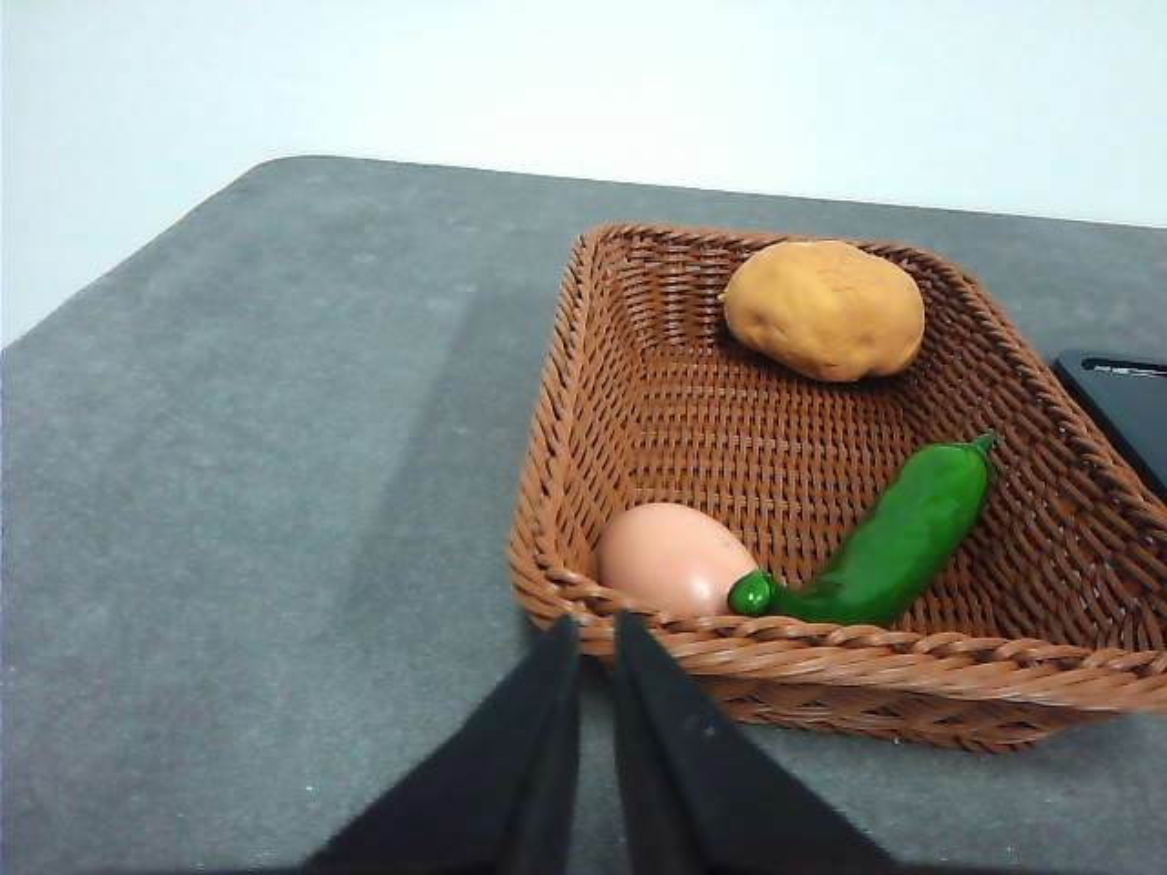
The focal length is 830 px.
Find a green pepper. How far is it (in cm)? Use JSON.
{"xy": [890, 538], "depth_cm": 27.3}
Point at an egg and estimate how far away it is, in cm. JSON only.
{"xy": [673, 558], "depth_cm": 24.4}
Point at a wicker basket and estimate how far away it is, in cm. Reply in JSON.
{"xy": [622, 356], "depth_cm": 39.0}
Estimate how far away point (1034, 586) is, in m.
0.27
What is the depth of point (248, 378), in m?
0.40
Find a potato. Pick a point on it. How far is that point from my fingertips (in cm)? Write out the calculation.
Where the fingertips would meet: pixel (603, 637), depth ≈ 12.3 cm
Potato: pixel (825, 308), depth ≈ 37.2 cm
Forward = object depth - fingertip depth = 37.2 - 12.3 = 24.9 cm
Right of the fingertips ≈ 10.1 cm
Down from the fingertips ≈ -8.8 cm
Distance = √(forward² + right² + down²) = √(24.9² + 10.1² + (-8.8)²) = 28.3 cm
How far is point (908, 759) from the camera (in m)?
0.25
